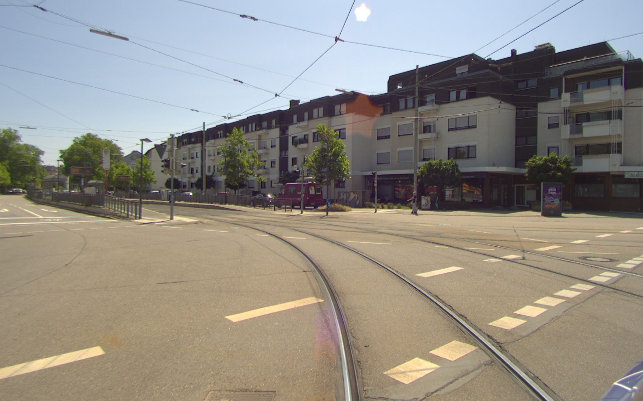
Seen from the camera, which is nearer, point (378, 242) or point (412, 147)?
point (378, 242)

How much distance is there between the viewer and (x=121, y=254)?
931 cm

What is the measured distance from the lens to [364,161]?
44.8 meters

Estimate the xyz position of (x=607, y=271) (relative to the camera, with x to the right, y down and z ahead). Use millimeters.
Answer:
(5514, 1310, 7606)

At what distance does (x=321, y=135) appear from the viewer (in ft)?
112

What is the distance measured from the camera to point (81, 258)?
29.3 ft

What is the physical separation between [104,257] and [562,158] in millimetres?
34824

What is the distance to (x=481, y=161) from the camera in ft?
119

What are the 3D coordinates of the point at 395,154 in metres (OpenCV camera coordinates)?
(8.14, -4.88, 42.81)

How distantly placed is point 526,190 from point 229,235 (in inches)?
1381

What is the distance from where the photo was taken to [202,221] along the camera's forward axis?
19.1 meters

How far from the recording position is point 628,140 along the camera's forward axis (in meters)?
33.0

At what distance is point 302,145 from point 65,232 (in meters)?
36.0

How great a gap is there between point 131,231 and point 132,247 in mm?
4768

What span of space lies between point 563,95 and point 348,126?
2106cm

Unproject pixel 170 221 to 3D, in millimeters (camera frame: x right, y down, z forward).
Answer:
(-7738, 1012, 19678)

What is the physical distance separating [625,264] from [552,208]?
2217 cm

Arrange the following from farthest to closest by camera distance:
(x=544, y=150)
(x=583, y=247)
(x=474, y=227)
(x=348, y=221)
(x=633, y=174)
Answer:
(x=544, y=150)
(x=633, y=174)
(x=348, y=221)
(x=474, y=227)
(x=583, y=247)

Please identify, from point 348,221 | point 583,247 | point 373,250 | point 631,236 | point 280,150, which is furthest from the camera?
point 280,150

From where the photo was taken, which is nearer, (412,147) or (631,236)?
(631,236)

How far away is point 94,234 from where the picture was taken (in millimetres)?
13584

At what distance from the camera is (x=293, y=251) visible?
987 centimetres

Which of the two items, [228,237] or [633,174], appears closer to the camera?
[228,237]
